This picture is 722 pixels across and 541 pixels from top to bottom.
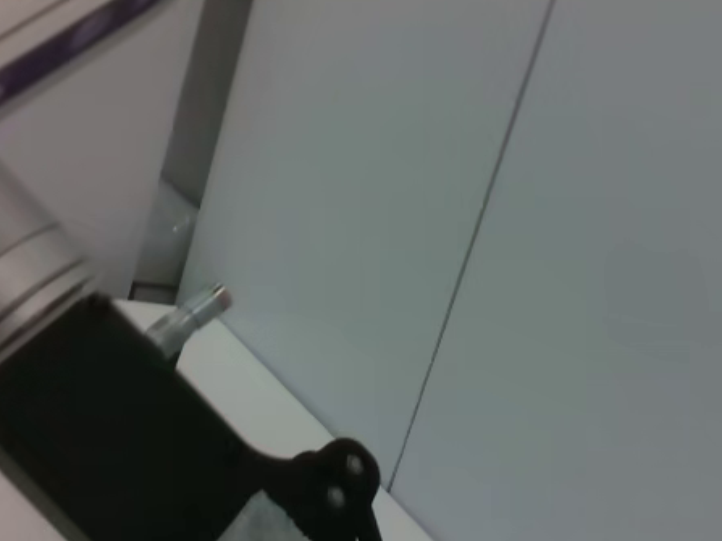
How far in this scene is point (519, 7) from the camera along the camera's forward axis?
0.551 metres

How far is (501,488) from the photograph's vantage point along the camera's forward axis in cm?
54.0

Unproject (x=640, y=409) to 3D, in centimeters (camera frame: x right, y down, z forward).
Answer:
(13.5, 6.7, 47.1)

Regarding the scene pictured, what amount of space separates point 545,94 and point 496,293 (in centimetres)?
11.3

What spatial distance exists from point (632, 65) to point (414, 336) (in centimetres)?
21.5

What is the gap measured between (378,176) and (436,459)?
0.626 feet

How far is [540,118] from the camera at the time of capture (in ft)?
1.766

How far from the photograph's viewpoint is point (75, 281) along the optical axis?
201 mm

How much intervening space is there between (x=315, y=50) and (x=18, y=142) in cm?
25.3

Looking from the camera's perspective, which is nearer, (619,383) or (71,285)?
(71,285)

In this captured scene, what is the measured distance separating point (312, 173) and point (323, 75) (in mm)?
71

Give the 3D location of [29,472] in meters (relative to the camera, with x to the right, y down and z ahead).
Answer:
(-0.065, 0.040, 0.194)

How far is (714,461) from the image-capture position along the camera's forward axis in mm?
436

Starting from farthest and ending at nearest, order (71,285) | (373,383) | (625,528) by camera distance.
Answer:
(373,383) → (625,528) → (71,285)

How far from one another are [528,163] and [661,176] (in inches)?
3.49

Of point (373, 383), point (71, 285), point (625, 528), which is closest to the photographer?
point (71, 285)

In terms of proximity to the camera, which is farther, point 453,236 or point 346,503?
point 453,236

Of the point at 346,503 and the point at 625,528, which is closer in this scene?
the point at 346,503

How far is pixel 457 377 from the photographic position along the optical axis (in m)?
0.576

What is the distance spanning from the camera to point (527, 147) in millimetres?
545

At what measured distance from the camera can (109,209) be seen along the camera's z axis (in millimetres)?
854

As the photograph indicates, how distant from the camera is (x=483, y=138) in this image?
0.571 metres

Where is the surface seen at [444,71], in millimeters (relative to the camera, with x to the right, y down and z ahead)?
(51, -122, 600)
